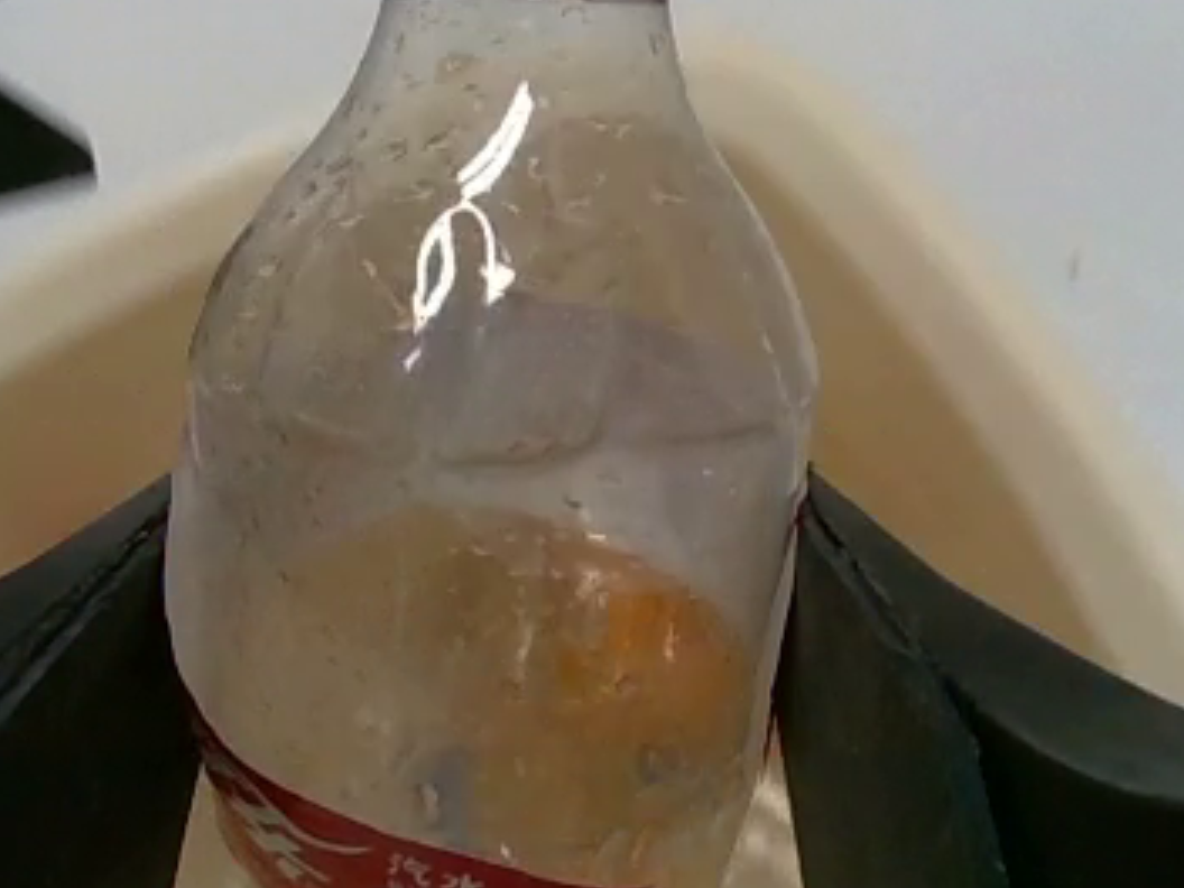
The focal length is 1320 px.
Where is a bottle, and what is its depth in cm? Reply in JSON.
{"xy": [506, 375], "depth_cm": 10.5}
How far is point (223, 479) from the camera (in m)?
0.110
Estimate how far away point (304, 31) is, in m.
0.607
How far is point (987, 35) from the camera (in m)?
0.531
